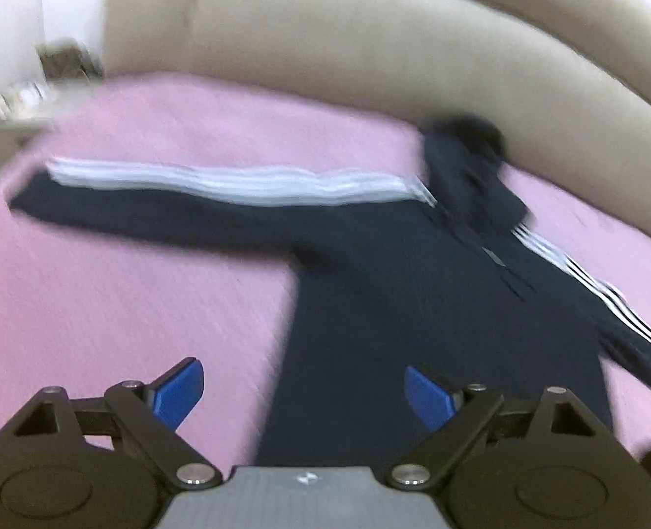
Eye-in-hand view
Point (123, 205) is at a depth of 47.8 cm.
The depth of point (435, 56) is 66.2 cm.
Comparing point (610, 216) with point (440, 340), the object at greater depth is point (610, 216).
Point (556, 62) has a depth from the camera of 61.8 cm.
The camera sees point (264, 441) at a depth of 32.3 cm.
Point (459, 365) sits 41.9 cm from the camera.
